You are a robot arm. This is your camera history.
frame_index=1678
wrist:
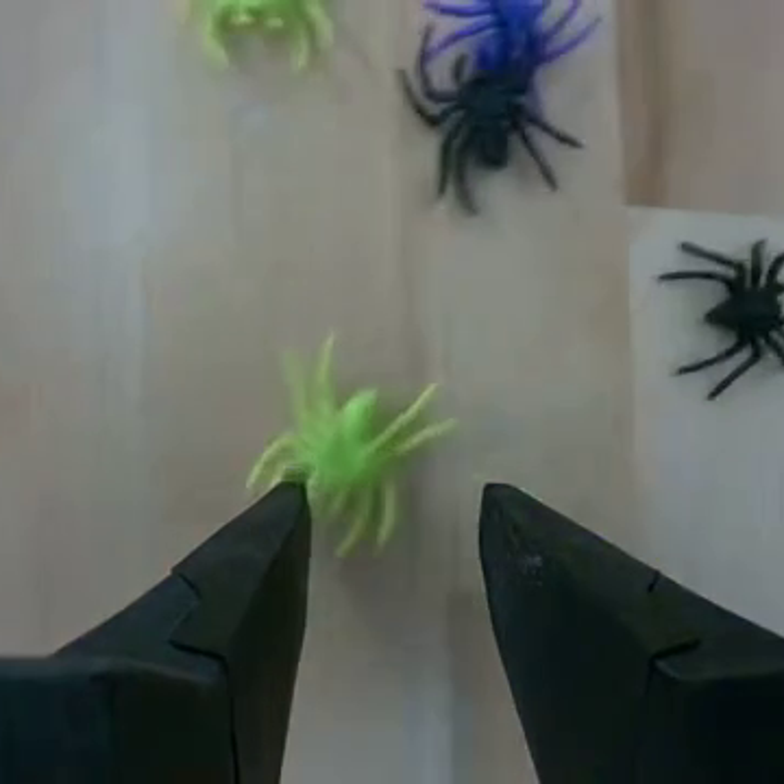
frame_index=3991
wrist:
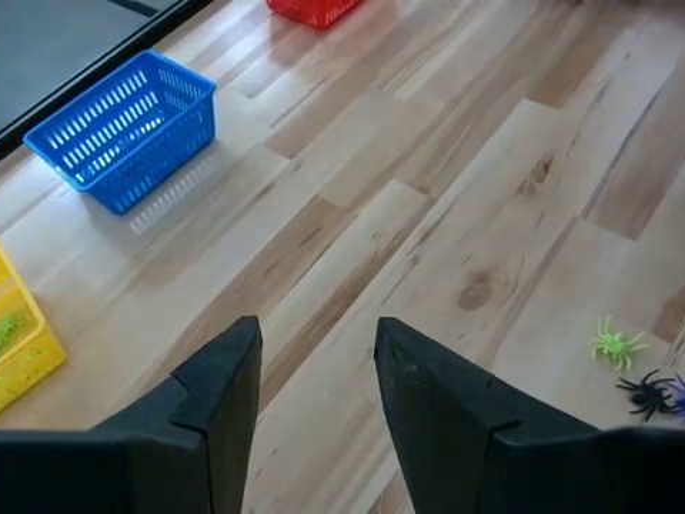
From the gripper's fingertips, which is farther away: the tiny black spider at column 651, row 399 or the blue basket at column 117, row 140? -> the blue basket
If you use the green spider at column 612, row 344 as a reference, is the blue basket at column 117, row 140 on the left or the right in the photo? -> left
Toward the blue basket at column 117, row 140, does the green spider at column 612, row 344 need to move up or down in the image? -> up
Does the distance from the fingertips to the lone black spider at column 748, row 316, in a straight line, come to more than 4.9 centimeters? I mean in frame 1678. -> yes
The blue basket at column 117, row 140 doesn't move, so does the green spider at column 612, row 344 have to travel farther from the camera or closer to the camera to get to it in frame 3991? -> farther
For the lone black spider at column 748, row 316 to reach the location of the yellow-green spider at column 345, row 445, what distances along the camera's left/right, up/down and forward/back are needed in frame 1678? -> 8.0 centimeters left, 2.4 centimeters down, 1.9 centimeters back
